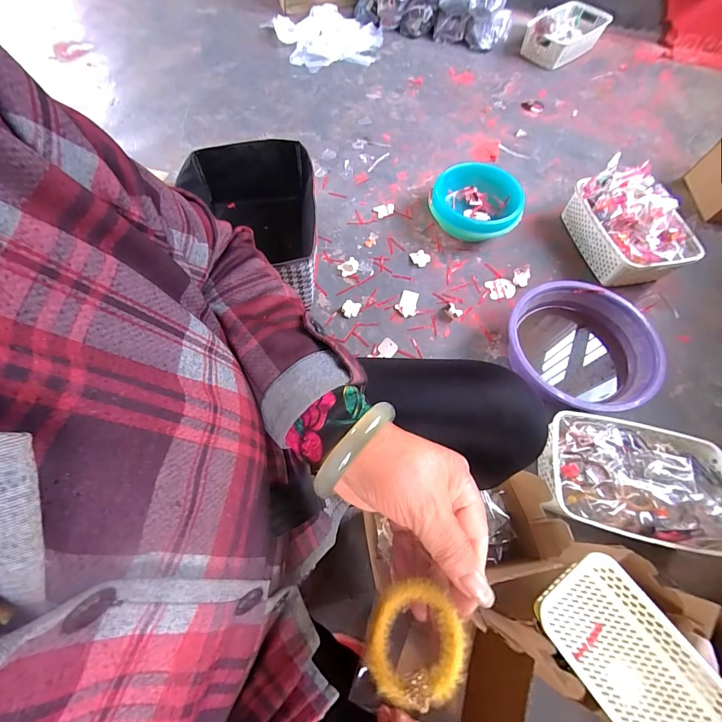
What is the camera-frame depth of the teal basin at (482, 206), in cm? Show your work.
Edge pixels: (428, 202), (524, 202)
True size across the line of sight ≈ 26.2 cm
Apparent size = 524 - 428 = 96 px
Focal length ≈ 360 px
Depth = focal length * true size / apparent size = 360 * 26.2 / 96 = 98.2 cm
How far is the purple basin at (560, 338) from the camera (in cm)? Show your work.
Edge pixels: (508, 348), (665, 349)
True size across the line of sight ≈ 34.5 cm
Apparent size = sqrt((665 - 508)^2 + (349 - 348)^2) = 157 px
Depth = focal length * true size / apparent size = 360 * 34.5 / 157 = 79.1 cm
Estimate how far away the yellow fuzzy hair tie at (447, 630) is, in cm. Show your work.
Edge pixels: (417, 578), (418, 713)
True size across the line of sight ≈ 7.8 cm
Apparent size = sqrt((418 - 417)^2 + (713 - 578)^2) = 135 px
Depth = focal length * true size / apparent size = 360 * 7.8 / 135 = 20.8 cm
